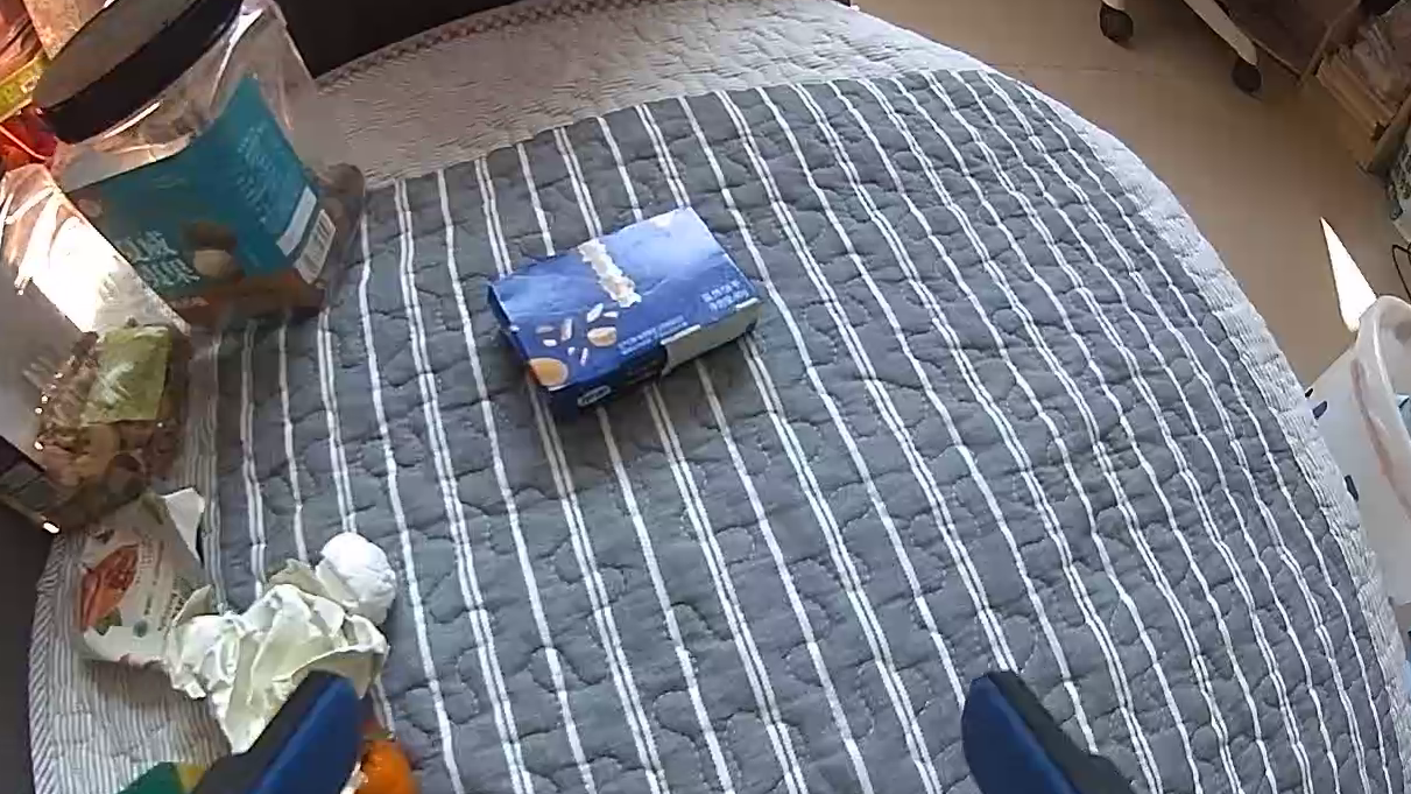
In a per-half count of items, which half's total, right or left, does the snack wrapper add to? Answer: left
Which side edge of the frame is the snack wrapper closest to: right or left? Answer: left
